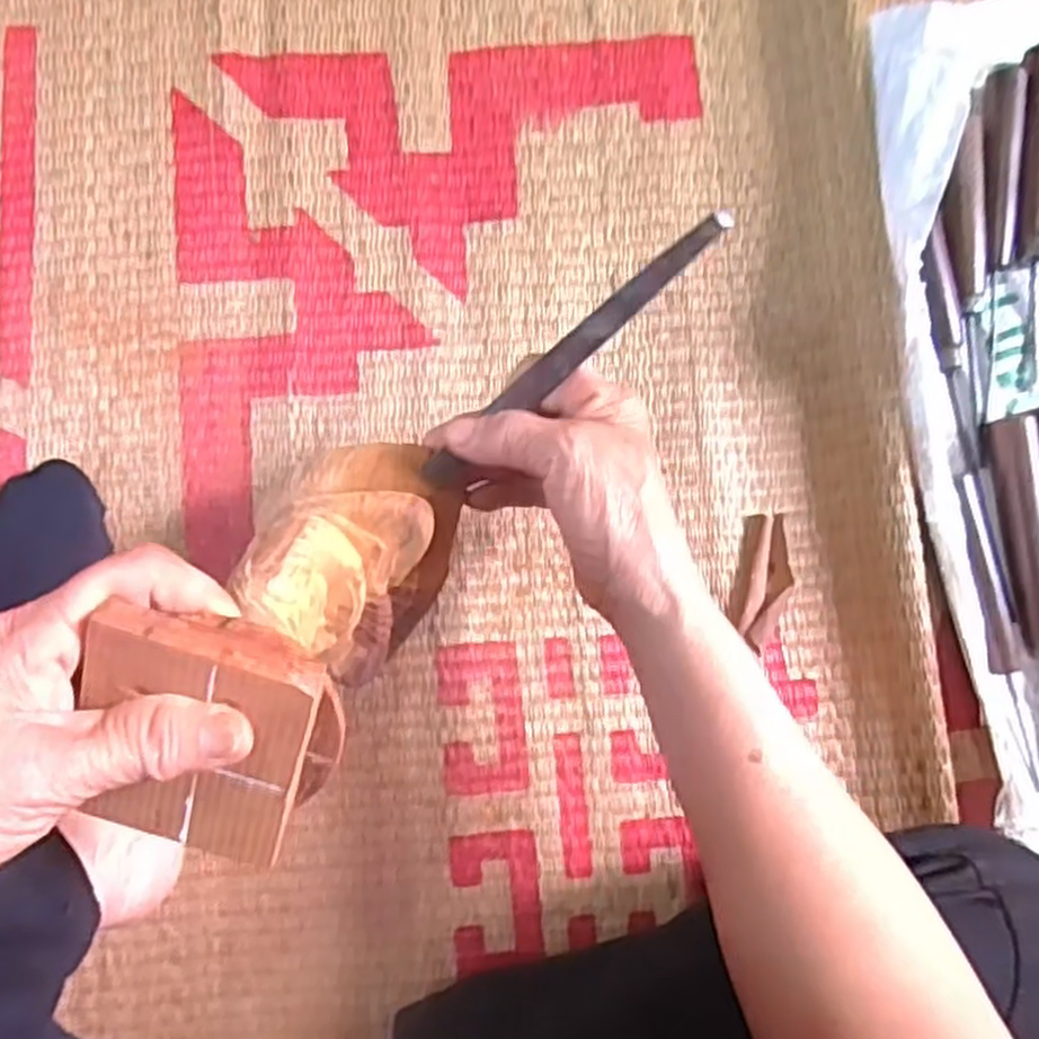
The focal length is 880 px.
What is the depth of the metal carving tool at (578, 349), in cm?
36.9
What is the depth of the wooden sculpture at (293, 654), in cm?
34.3
